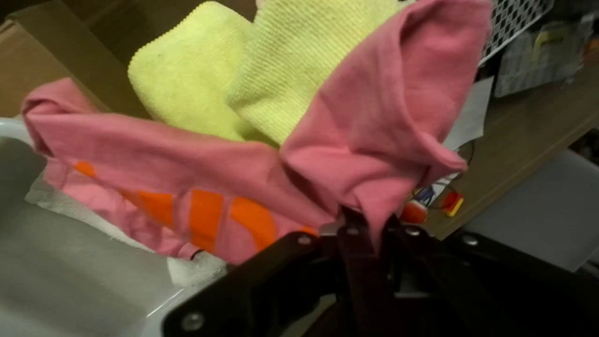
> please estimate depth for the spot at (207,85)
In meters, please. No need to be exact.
roughly 0.19 m
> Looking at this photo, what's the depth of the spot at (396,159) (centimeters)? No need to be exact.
roughly 14 cm
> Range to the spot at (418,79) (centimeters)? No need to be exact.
roughly 13 cm
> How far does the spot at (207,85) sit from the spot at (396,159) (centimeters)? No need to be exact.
roughly 11 cm
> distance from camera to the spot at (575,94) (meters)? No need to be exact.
roughly 1.11 m
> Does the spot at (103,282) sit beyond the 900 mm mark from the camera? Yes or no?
no
